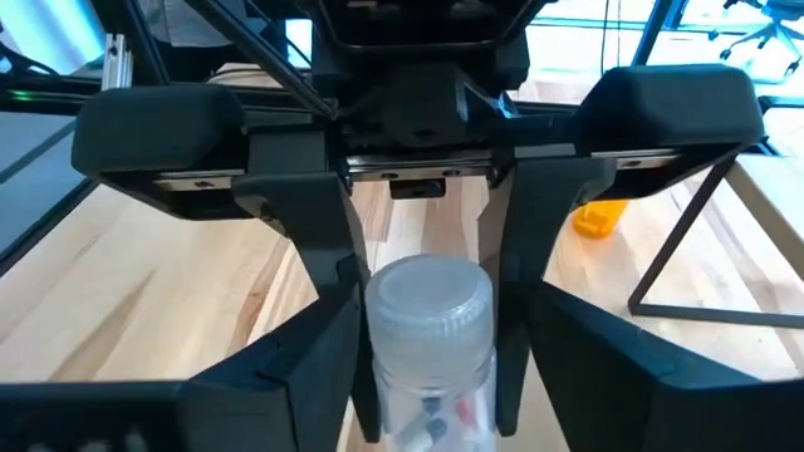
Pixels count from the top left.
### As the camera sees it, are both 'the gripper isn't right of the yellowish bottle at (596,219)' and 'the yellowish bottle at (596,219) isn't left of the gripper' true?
yes

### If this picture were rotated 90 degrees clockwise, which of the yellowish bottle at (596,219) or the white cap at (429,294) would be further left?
the white cap

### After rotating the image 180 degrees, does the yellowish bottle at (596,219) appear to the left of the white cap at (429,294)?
yes

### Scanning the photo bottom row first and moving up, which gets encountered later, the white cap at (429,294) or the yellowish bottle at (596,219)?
the yellowish bottle

